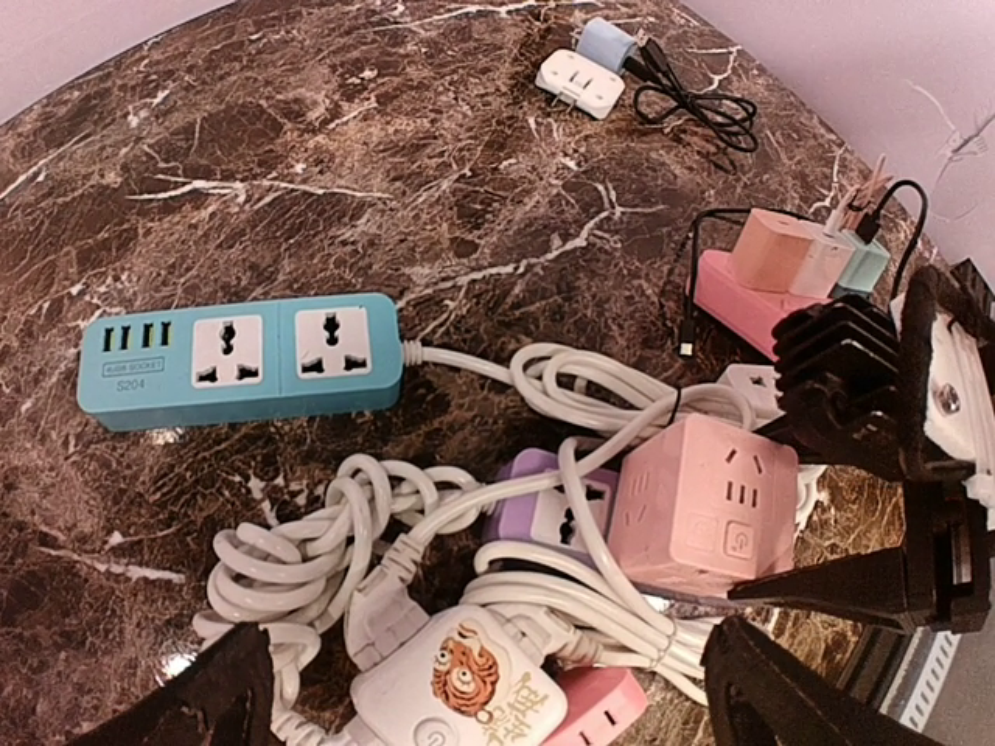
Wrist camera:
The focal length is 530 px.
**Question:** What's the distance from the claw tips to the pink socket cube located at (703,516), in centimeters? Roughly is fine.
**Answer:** 12cm

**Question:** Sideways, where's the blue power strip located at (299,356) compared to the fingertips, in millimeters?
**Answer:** 86mm to the left

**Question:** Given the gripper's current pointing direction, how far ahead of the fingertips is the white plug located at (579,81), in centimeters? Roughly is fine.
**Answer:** 37cm

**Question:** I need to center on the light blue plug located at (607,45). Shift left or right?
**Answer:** right

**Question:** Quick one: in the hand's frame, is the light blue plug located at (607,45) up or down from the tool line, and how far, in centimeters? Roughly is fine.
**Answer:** 18cm up

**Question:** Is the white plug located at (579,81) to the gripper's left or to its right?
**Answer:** right

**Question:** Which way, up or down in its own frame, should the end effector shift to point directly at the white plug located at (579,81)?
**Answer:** up

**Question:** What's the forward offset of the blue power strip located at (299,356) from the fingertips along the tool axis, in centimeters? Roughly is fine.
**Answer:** 15cm

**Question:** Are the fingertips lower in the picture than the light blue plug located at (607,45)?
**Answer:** yes

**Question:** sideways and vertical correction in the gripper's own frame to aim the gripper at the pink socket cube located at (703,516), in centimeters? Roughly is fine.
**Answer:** 8cm to the right, 3cm down

